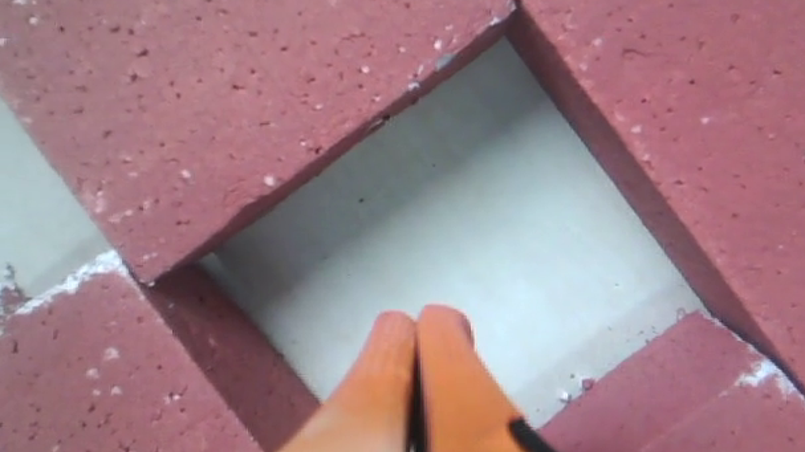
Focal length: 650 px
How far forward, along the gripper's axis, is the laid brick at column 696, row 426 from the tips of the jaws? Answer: About 33 millimeters.
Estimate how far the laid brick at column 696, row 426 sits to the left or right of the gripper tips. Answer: 70 millimeters right.
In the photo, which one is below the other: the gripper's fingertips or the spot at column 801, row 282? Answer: The gripper's fingertips.
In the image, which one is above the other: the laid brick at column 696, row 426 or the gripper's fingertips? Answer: The gripper's fingertips.
